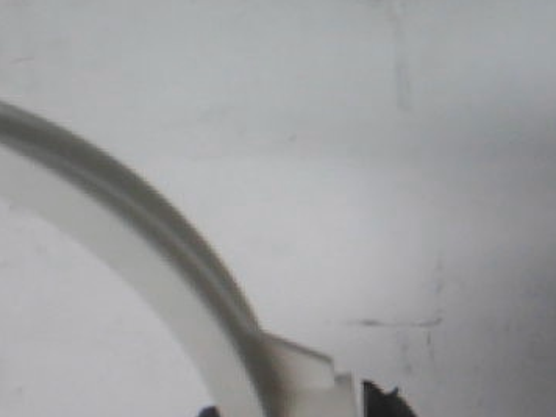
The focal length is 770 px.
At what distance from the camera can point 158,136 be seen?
297 mm

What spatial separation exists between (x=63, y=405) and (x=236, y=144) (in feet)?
0.419

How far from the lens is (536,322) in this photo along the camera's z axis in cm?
26.6

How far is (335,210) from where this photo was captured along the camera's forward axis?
0.282 m

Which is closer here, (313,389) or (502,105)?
(313,389)

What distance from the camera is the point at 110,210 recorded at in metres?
0.097

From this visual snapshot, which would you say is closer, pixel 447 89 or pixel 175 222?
pixel 175 222

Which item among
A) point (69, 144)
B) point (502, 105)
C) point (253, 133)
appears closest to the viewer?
point (69, 144)

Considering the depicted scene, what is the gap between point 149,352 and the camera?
11.86 inches

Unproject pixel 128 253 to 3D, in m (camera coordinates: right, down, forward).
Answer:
(-0.019, 0.006, 0.098)

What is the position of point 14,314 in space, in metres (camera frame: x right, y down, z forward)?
(-0.107, 0.043, 0.314)

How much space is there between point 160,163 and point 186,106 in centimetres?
2.4

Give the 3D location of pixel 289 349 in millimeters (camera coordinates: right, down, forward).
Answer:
(2, 21, 114)

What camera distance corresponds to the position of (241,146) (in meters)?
0.290

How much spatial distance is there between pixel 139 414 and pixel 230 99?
0.129 m

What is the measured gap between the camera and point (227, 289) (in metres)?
0.112

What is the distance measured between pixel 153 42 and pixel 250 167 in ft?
0.197

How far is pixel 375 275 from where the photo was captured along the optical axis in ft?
0.916

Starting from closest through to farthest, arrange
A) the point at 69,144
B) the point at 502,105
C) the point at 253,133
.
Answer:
the point at 69,144 → the point at 502,105 → the point at 253,133

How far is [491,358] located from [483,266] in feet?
0.108

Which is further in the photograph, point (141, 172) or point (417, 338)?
point (141, 172)

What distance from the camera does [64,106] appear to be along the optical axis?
0.306m

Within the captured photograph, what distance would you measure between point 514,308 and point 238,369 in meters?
0.188
